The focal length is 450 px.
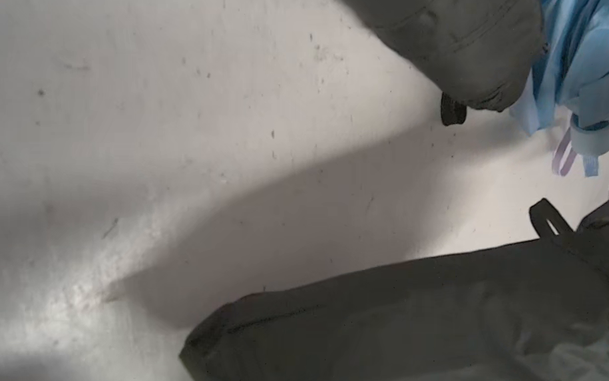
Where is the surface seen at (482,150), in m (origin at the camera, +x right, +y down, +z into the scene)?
(0.109, -0.023, 0.264)

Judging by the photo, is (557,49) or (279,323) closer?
(279,323)

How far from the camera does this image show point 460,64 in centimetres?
16.2

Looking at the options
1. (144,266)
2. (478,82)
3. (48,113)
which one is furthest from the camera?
(478,82)

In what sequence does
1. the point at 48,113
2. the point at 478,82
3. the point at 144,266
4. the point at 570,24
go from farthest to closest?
the point at 570,24 > the point at 478,82 > the point at 144,266 > the point at 48,113

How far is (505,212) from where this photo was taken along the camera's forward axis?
0.314 m

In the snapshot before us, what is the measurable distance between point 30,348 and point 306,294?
0.067 m

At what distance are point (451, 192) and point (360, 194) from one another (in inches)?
3.41

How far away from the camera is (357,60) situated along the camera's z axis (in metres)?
0.160

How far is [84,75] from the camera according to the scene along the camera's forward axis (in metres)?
0.097

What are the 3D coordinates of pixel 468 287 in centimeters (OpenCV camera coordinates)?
(5.1, 2.8, 13.6)

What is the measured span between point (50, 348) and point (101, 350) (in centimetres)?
1.2

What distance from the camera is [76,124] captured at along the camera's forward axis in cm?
9.8

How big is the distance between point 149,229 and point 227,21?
0.054 m

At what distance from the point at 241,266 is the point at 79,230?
0.050m

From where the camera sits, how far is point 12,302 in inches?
3.79

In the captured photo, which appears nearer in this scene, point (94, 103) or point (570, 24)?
point (94, 103)

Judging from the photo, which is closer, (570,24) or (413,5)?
(413,5)

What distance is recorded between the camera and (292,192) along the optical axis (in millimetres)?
150

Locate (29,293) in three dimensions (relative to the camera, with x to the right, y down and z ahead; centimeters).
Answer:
(-5.7, 2.0, 9.8)

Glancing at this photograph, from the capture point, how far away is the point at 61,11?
0.092 m

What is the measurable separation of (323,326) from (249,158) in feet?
0.162

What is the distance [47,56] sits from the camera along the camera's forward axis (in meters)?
0.091
